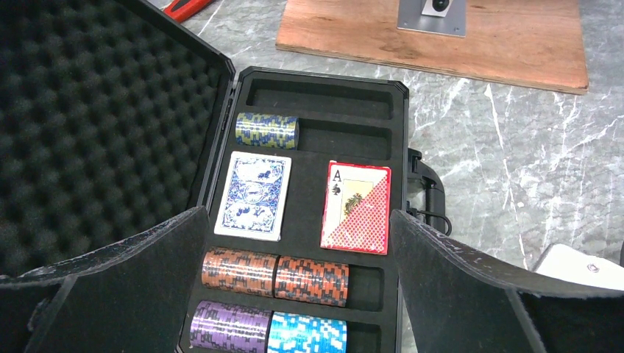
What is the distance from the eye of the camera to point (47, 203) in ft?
0.842

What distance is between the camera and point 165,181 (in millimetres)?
328

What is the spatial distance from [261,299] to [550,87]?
1.543ft

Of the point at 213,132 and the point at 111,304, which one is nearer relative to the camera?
the point at 111,304

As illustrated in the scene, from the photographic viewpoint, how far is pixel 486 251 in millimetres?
366

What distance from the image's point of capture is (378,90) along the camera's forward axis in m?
0.385

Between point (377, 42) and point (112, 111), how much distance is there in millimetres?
354

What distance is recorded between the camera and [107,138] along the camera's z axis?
297 mm

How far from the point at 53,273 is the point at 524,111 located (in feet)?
1.690

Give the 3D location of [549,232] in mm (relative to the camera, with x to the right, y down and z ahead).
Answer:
(282, 64, 373)

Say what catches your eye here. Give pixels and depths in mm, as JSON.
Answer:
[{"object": "blue deck", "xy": [253, 194], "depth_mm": 330}, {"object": "red deck", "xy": [357, 208], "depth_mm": 321}]

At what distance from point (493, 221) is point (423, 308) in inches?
12.84

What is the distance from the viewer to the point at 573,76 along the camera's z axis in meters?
0.435

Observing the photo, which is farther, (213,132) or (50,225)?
(213,132)

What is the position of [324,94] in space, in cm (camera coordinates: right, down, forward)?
(1.6, -10.7, 40.3)

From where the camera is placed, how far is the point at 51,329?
6.1cm

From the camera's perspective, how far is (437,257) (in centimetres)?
9.5

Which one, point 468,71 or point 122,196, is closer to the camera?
point 122,196
